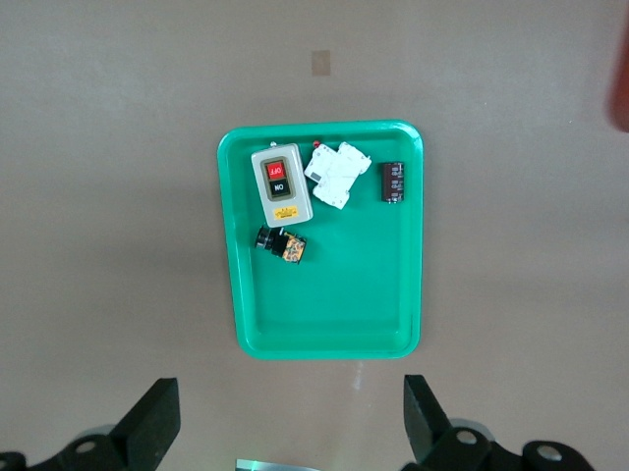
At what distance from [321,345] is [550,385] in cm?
35.2

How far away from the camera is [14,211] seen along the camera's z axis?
55.9 cm

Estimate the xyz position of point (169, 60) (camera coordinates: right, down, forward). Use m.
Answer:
(-0.192, -0.233, 0.490)

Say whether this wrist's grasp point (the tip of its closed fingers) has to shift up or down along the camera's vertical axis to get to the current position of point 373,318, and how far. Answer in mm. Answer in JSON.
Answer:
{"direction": "down", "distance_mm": 54}

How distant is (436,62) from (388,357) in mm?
401

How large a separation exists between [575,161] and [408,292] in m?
0.275

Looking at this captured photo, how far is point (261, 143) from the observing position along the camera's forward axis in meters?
0.502

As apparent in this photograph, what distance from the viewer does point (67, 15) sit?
484 millimetres

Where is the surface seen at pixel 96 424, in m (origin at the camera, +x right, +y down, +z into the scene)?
(-0.381, 0.319, 0.651)

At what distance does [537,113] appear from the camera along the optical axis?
1.560 ft

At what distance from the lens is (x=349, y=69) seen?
0.478m

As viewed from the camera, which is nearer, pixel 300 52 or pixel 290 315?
pixel 300 52

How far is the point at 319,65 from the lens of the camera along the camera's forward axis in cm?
47.9

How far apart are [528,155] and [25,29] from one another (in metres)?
0.673

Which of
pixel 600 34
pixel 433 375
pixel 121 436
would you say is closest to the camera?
pixel 121 436

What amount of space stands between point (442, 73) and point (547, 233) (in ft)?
0.842

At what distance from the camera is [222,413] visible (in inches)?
24.68

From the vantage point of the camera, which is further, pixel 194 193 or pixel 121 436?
pixel 194 193

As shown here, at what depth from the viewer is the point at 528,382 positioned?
22.53 inches

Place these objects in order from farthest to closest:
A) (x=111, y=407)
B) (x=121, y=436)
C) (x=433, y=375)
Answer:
1. (x=111, y=407)
2. (x=433, y=375)
3. (x=121, y=436)

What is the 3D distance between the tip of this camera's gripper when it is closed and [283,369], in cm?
45.7

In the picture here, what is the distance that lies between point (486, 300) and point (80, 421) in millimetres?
699

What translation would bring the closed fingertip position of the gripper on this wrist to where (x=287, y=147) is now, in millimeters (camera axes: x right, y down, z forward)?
(-26, -174, 299)

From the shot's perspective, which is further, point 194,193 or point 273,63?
point 194,193

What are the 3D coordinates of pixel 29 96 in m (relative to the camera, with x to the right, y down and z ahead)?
(-0.391, -0.195, 0.514)

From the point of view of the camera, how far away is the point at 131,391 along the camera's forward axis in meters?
0.627

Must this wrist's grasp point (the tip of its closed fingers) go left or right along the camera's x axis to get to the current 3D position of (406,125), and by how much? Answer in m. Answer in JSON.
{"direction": "right", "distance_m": 0.119}
